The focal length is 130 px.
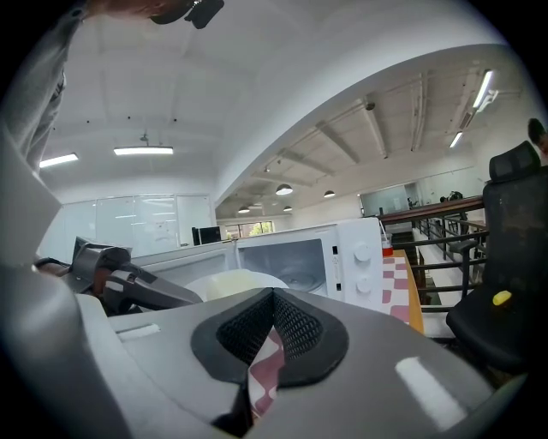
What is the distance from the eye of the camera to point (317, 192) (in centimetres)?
554.1

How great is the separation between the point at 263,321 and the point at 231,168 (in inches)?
117.50

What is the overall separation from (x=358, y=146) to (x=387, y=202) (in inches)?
92.19

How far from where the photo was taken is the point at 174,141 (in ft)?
8.41

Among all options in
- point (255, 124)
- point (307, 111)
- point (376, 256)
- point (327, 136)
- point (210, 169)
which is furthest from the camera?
point (210, 169)

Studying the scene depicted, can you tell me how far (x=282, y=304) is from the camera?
84 millimetres

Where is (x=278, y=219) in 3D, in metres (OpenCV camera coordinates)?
(0.198, -0.101, 5.609)

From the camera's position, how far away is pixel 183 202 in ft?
10.40

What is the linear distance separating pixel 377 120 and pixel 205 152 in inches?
189.66

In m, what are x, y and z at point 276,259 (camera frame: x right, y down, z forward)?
(0.011, 0.203, 0.677)

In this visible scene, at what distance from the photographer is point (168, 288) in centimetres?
10.8

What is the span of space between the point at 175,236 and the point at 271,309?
12.840 ft

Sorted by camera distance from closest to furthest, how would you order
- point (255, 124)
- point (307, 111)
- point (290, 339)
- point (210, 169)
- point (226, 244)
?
point (290, 339) → point (226, 244) → point (307, 111) → point (255, 124) → point (210, 169)

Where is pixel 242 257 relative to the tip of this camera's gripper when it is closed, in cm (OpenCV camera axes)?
(-11.2, 8.4, 36.6)

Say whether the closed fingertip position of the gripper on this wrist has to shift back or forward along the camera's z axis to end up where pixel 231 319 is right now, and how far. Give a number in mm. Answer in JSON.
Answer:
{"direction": "back", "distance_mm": 48}

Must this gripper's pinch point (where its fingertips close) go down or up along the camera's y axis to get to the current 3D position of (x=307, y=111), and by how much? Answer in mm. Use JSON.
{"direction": "up", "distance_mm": 1290}

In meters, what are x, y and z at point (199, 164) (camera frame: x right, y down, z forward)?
(-2.250, -1.737, 3.428)

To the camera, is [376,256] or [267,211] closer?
[376,256]

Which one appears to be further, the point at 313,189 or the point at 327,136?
the point at 313,189

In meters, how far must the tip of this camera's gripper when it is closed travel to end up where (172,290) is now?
0.11

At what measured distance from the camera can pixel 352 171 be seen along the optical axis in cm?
468.3

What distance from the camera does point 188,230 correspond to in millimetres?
3189

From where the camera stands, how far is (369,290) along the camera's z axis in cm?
25.3

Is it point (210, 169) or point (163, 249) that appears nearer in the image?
point (163, 249)

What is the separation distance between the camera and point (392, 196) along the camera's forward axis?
12.274ft

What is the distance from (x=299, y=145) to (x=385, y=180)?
137.93 inches

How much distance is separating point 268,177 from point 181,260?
444.3cm
